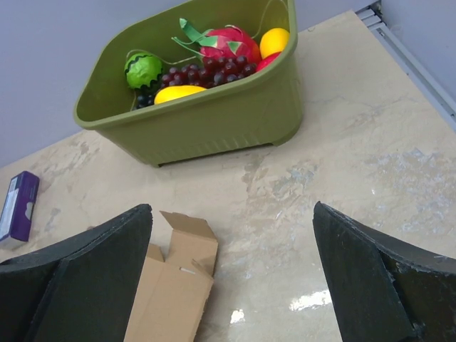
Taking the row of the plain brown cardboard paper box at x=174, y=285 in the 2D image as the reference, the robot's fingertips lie above it.
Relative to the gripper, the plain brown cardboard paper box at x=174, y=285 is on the left.
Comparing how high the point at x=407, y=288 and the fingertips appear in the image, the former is lower.
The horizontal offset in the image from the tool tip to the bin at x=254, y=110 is 29 mm to the right.
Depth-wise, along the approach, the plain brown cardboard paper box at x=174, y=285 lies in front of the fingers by 60 mm.
